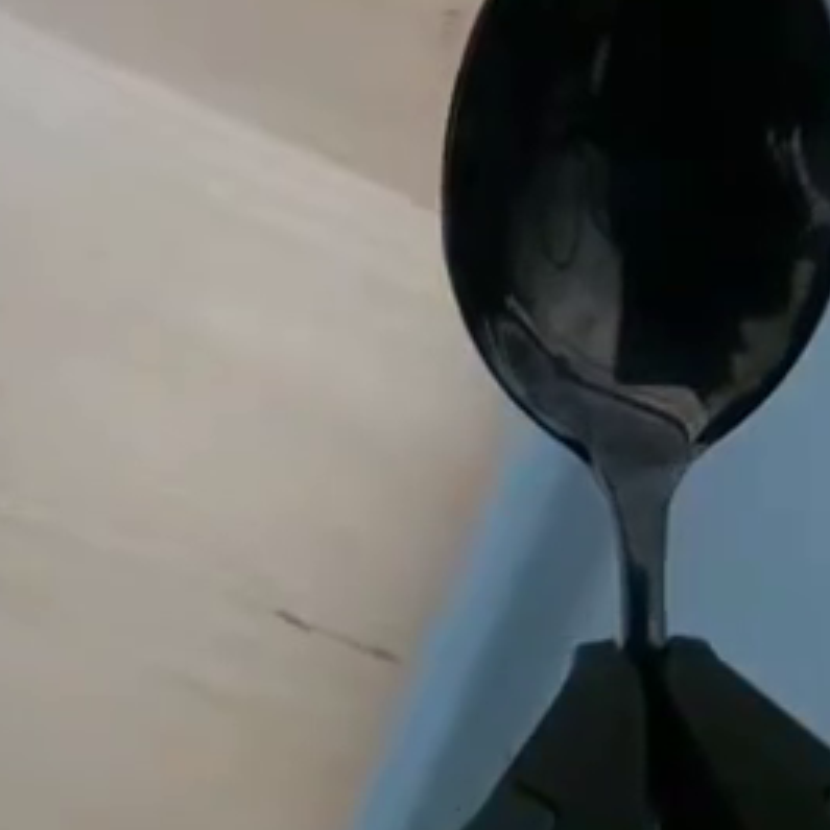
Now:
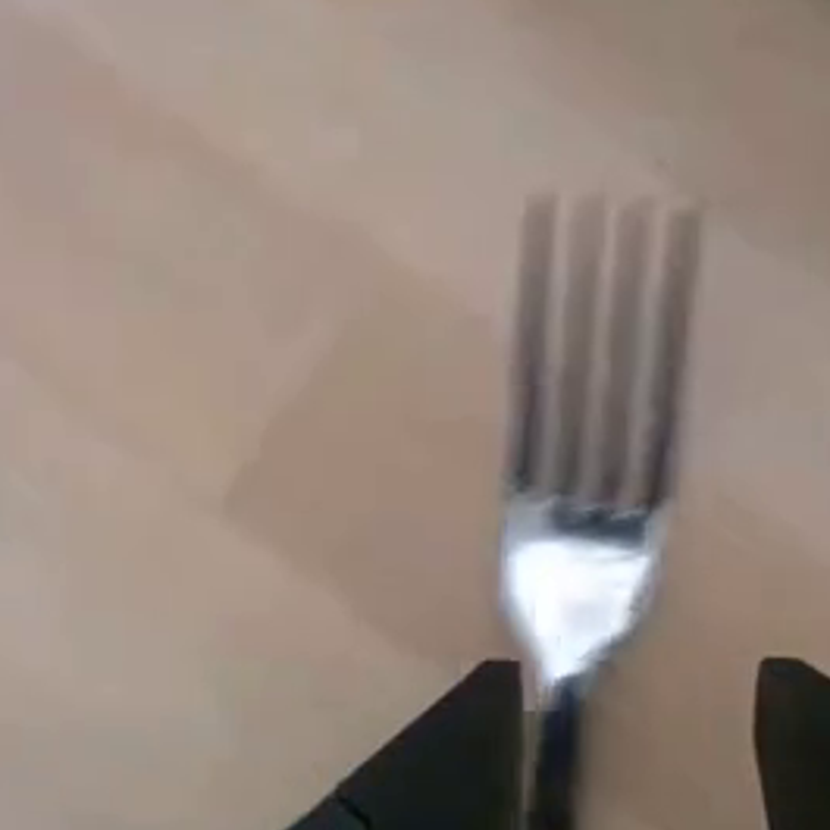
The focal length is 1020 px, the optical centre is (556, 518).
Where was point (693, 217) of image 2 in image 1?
out of view
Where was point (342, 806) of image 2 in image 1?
on the gripper
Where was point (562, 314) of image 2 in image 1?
out of view
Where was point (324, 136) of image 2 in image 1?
out of view
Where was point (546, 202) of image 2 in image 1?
out of view
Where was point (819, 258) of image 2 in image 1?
out of view
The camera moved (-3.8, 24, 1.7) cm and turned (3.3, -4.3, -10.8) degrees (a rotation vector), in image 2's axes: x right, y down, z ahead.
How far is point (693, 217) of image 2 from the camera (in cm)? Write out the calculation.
In image 1: out of view, so can't triangulate
Depth by eye ≈ 15.4 cm
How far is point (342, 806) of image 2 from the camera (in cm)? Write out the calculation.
In image 1: it moves with the camera, so can't triangulate
Depth by eye ≈ 6.9 cm
